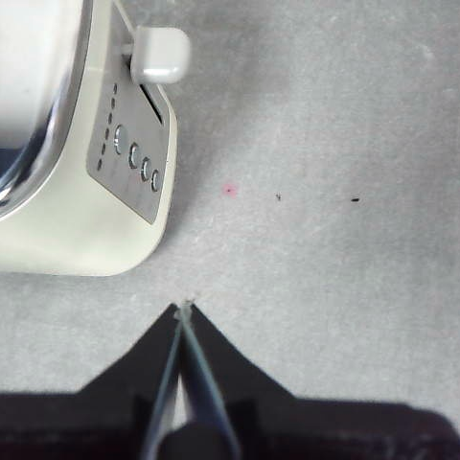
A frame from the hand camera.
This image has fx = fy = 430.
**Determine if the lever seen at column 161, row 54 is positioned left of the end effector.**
Yes

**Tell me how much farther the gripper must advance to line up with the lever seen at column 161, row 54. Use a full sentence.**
The along-axis distance from the fingertips to the lever seen at column 161, row 54 works out to 4.4 inches.

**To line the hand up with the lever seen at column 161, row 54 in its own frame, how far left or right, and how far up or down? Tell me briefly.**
Shift 0.5 inches left and 3.0 inches up.

